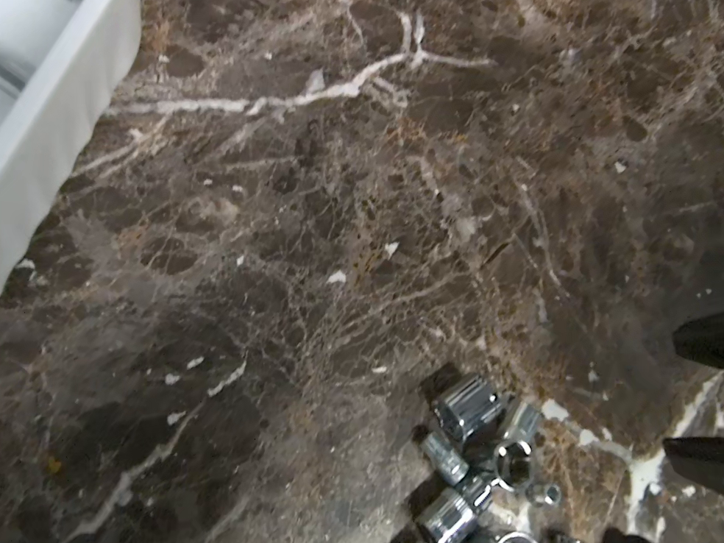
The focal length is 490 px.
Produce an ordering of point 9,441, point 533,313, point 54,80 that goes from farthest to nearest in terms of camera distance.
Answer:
1. point 533,313
2. point 9,441
3. point 54,80

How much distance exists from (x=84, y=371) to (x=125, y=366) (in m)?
0.013

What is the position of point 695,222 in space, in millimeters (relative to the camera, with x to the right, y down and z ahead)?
(191, -26, 283)

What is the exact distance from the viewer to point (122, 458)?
0.558 feet

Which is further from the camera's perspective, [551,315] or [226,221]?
[551,315]

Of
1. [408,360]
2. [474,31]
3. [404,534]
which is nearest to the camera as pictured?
[404,534]

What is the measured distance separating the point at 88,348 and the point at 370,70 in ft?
0.563

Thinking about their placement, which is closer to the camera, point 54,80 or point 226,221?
point 54,80

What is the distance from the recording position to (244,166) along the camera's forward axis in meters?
0.214

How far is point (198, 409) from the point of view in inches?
7.15

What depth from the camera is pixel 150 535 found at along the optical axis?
0.166m

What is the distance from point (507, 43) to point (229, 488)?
0.255 meters

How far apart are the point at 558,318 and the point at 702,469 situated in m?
0.097

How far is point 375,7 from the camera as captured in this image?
0.852ft

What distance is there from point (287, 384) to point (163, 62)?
0.459 feet

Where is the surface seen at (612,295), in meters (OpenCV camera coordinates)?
(0.128, 0.011, 0.251)

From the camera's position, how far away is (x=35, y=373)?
17.0cm

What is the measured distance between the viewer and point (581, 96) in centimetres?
28.5

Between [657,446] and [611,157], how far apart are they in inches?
5.71

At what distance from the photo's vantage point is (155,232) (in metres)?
0.195

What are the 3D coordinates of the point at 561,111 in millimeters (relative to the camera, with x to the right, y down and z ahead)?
(112, -84, 277)

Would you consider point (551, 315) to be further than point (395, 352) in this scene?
Yes

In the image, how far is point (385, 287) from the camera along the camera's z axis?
0.217 m
